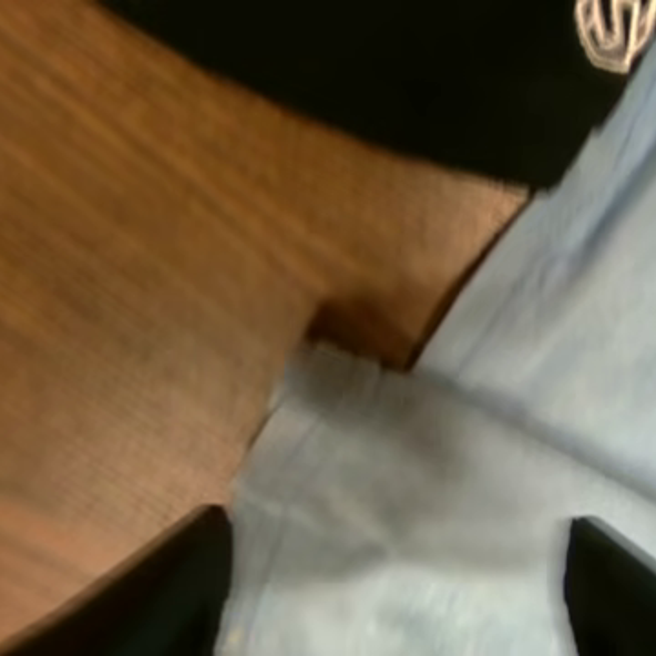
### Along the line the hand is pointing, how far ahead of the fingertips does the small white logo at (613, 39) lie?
about 6.0 centimetres

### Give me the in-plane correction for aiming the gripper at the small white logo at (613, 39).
right by 4.3 centimetres, up by 7.3 centimetres

